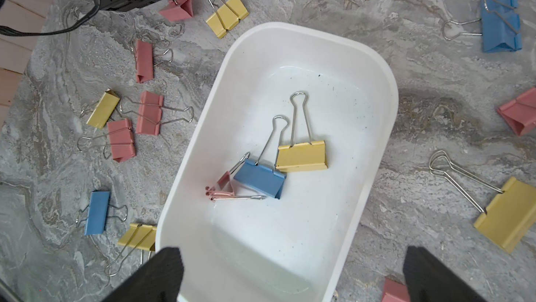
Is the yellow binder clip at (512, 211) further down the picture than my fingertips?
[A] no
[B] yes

A

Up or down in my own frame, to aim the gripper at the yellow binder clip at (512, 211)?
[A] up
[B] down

B

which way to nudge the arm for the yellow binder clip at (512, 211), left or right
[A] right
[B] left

A

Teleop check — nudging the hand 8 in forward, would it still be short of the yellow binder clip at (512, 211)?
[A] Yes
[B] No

B

